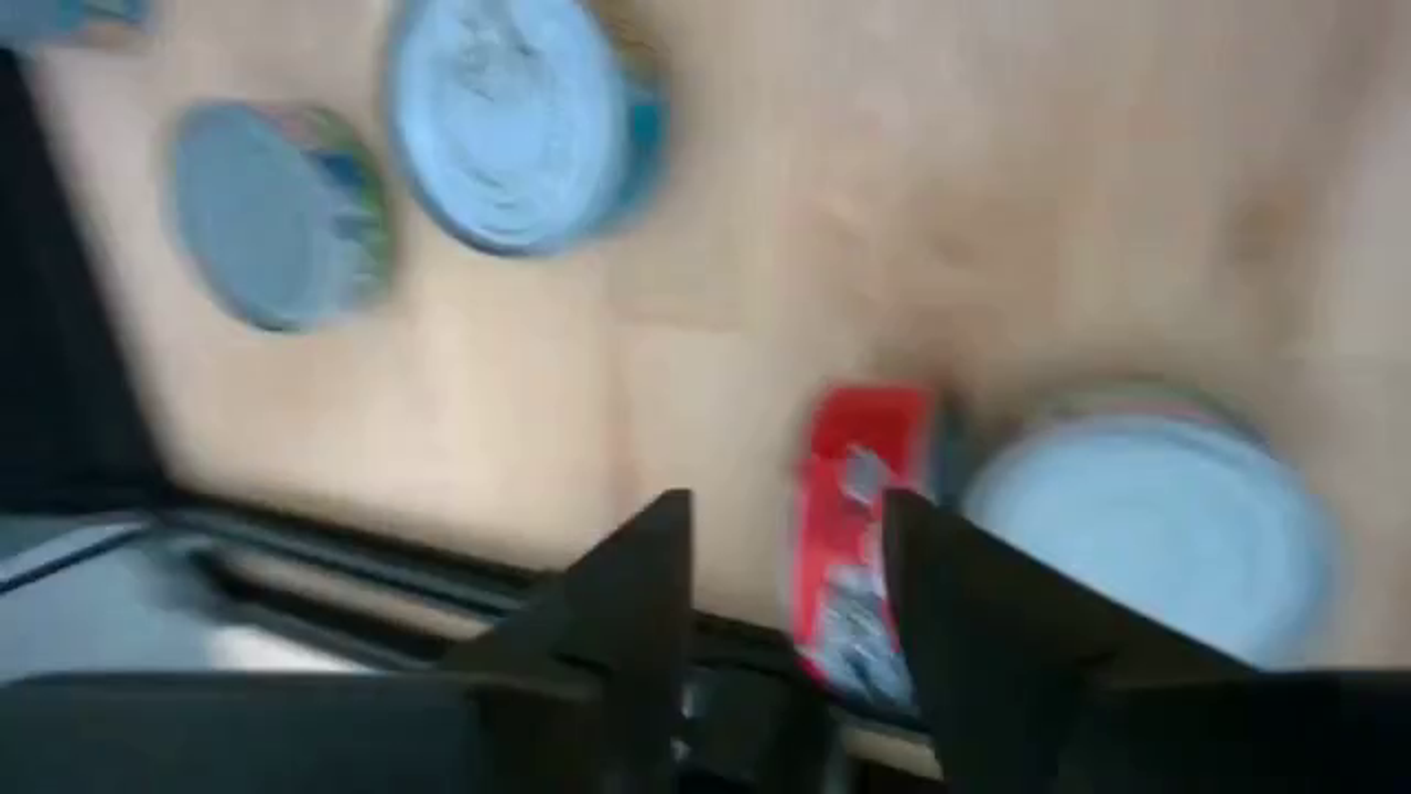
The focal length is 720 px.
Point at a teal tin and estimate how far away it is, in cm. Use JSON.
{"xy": [521, 89], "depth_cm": 20.6}
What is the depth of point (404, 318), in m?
0.298
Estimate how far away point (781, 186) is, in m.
0.221
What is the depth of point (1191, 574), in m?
0.184
